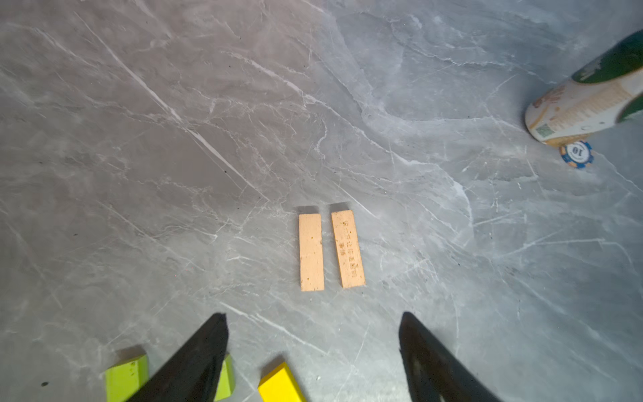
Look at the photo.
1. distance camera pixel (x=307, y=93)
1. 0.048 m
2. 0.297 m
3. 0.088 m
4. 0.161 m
2
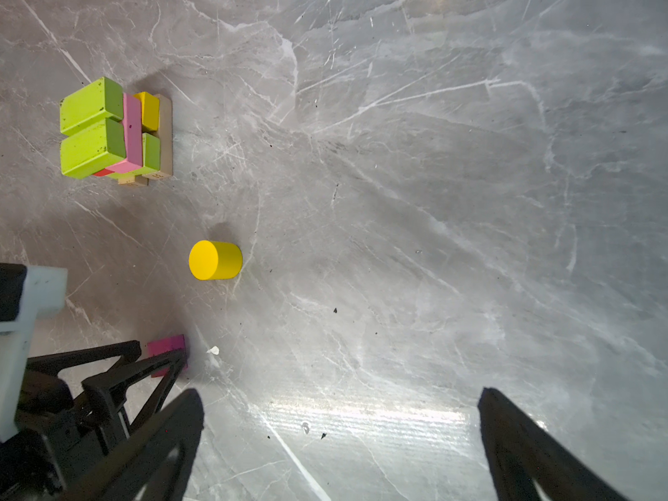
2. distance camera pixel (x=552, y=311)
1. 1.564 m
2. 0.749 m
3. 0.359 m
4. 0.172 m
4
